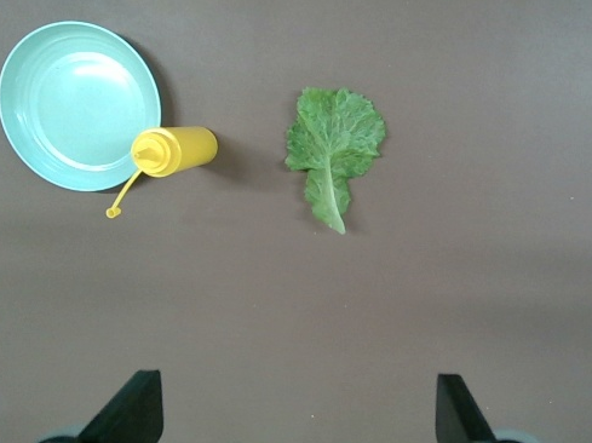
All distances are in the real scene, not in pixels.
The direct distance between point (432, 232) and point (91, 115) works out to 45 cm.
In the real scene, point (527, 373) and point (590, 187) are separated by 26 cm, point to point.
The photo places point (432, 232) at a depth of 58 cm.
The camera is separated from point (527, 373) by 61 cm.
